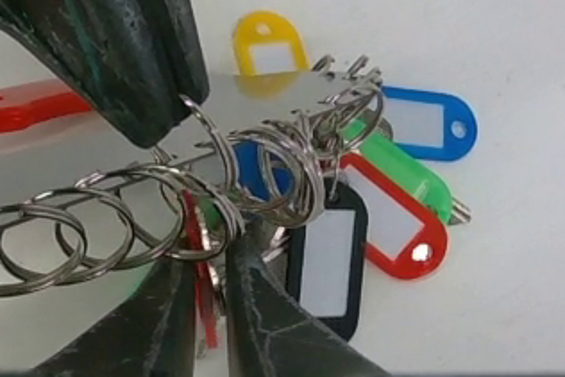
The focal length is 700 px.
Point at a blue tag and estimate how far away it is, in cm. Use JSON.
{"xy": [431, 124], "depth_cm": 22.5}
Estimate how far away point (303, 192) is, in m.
0.141
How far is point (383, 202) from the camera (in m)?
0.209
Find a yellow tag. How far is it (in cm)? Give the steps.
Pixel: (269, 47)
Edge pixels: (234, 48), (299, 37)
Apparent size = sqrt((299 - 234)^2 + (48 - 37)^2) = 66 px
Physical size ≈ 2.2 cm
Depth = focal length * physical size / apparent size = 700 * 2.2 / 66 = 23.3 cm
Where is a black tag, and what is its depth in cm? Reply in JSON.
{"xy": [329, 247], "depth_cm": 18.9}
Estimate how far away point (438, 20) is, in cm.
24.1
